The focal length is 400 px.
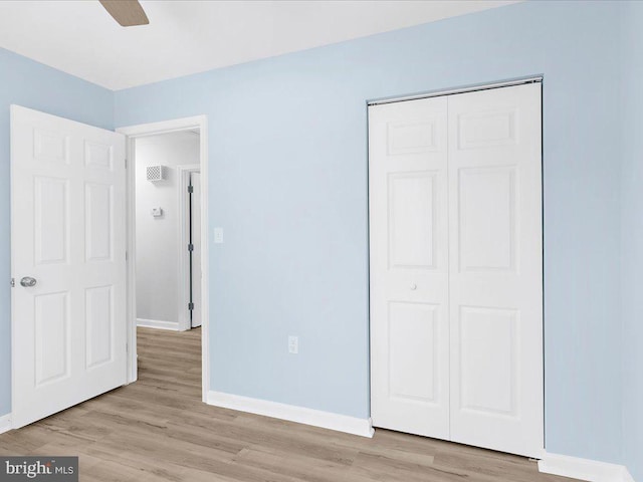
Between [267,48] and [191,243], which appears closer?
[267,48]

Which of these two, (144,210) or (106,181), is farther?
(144,210)

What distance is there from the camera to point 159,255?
211 inches

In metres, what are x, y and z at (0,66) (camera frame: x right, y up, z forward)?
(-2.08, 1.13, 2.56)

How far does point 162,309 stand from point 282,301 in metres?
3.25

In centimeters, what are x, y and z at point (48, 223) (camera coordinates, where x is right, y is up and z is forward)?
(-185, 12, 269)

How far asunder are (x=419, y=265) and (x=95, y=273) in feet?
7.93

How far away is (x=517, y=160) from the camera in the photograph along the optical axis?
85.4 inches

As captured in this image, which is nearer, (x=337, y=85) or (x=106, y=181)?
(x=337, y=85)

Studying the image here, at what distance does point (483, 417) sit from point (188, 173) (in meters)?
4.47

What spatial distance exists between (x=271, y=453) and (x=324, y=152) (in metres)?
1.87

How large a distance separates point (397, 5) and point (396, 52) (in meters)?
0.30

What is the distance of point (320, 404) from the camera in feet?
8.64

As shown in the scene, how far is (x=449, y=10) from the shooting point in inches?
87.1

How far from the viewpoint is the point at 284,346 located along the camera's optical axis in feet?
9.00

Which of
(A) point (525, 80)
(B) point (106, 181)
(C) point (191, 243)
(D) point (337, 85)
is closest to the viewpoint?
(A) point (525, 80)

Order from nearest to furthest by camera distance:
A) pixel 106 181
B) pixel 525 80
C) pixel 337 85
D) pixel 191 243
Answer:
pixel 525 80
pixel 337 85
pixel 106 181
pixel 191 243

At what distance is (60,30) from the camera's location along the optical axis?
2.39 meters

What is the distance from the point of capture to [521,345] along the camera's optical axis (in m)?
2.18

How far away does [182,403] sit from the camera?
2.98 metres

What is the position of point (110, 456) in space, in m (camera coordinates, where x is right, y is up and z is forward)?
(-1.20, -1.22, 2.24)

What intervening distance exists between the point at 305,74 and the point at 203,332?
2.03 metres

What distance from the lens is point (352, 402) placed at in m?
2.54
